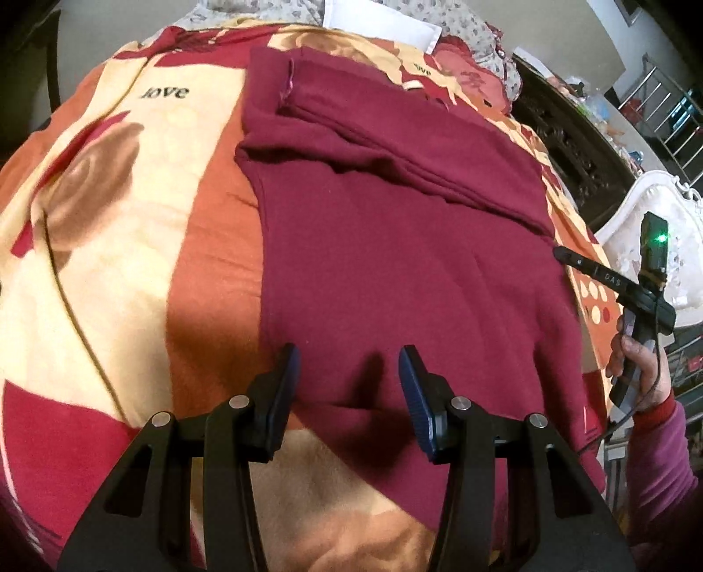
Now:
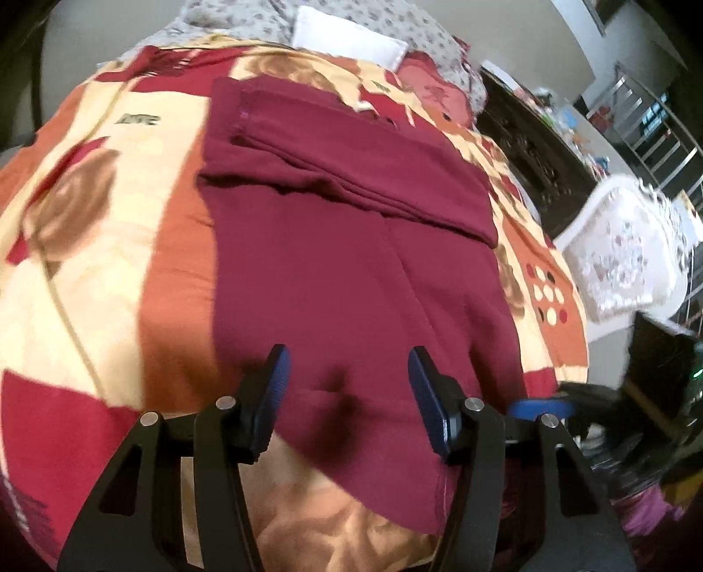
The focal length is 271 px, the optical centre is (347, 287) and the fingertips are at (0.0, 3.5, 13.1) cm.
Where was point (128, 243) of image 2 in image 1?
[154, 226]
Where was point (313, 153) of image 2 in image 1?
[370, 128]
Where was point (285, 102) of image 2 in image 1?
[334, 74]
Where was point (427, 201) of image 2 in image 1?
[488, 187]
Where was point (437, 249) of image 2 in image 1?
[502, 241]
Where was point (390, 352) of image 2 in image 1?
[462, 350]
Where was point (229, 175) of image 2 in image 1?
[277, 148]
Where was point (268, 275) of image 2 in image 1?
[327, 264]
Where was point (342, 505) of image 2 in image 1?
[404, 528]
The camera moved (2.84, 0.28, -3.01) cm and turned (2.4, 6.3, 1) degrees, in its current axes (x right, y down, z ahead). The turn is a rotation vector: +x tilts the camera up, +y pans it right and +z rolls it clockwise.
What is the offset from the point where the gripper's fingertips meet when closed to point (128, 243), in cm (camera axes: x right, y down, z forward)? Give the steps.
Match in image 1: (154, 226)
Lens distortion: too large to triangulate
Depth ≈ 14.5 cm
Right of the camera ≈ -15.8 cm
Down from the camera ≈ -3.2 cm
Offset = (right, down, depth) - fingertips = (-15.8, -3.2, 14.5) - (0.0, 3.5, 13.1) = (-15.8, -6.7, 1.4) cm
Between the fingers? no
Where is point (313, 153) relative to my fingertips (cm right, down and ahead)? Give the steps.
Match in image 1: (370, 128)
Lens distortion: too large to triangulate
Depth ≈ 24.3 cm
Right of the camera ≈ -3.5 cm
Down from the camera ≈ -13.3 cm
Offset = (right, down, depth) - fingertips = (-3.5, -13.3, 24.3) - (0.0, 3.5, 13.1) = (-3.5, -16.8, 11.2) cm
Between the fingers? no
